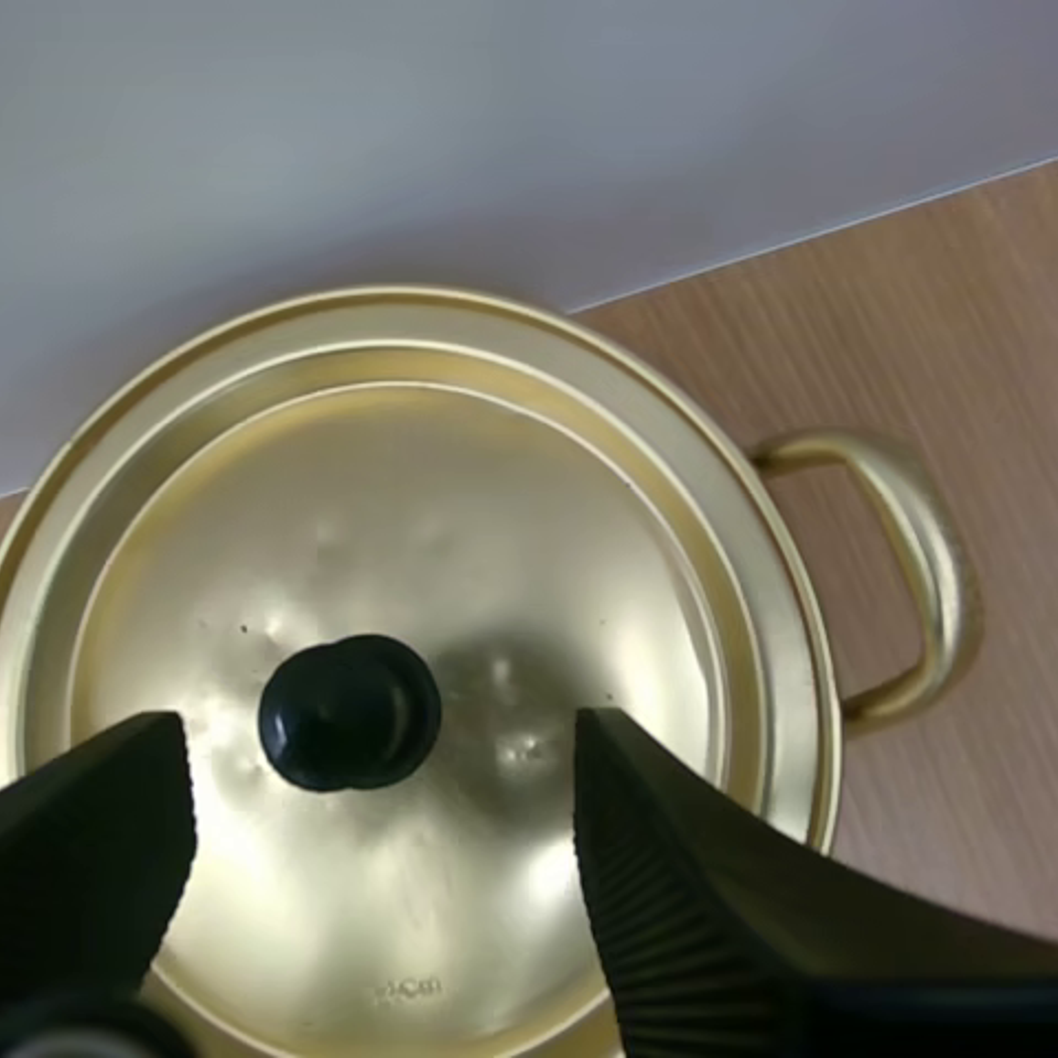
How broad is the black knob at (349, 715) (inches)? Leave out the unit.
1.2

